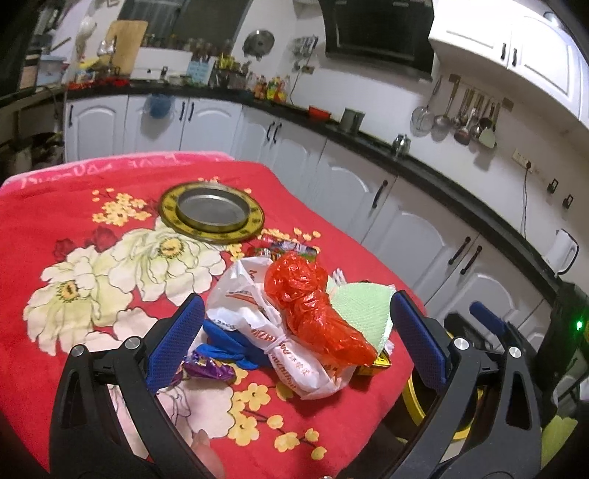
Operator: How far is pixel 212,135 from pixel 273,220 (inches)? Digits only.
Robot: 51.2
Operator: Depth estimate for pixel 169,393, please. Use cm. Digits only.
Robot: 14.1
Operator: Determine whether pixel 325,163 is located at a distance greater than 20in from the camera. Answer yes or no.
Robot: Yes
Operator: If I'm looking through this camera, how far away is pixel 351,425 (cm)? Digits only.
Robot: 17.0
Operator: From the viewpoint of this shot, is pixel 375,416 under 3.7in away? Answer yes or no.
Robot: No
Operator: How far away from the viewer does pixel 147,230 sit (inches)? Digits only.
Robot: 11.2
